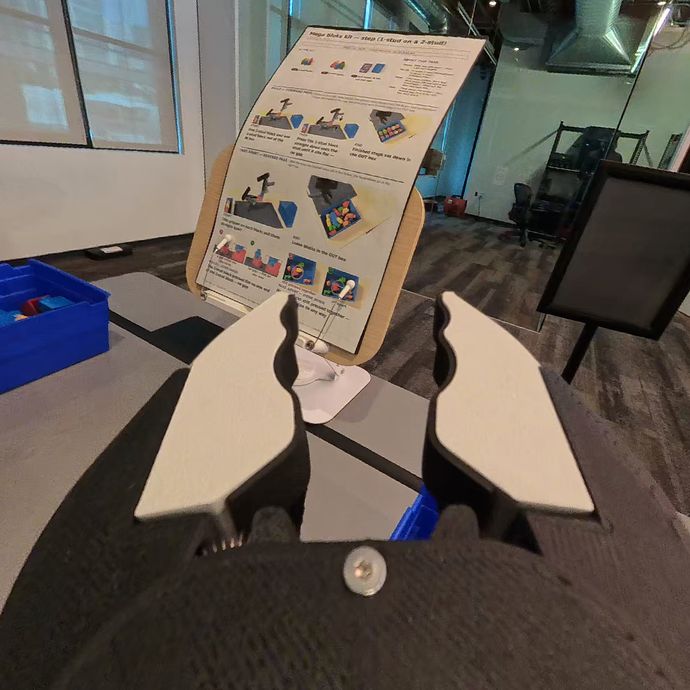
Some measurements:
What's the camera's distance to pixel (x=642, y=475) (m)? Just the number. 0.065
distance from camera to pixel (x=199, y=68) (m)? Just the number. 2.986
Less than 0.8 m between the lens and pixel (x=108, y=350)? Reply YES or NO. YES.
From the camera, how far is pixel (x=56, y=87) (m)? Just the number. 2.401
How far away does pixel (x=289, y=220) sit from the point where this was shot (m)? Just the number. 0.476
Say the depth of pixel (x=177, y=331). I need it in m. Just the number. 0.706
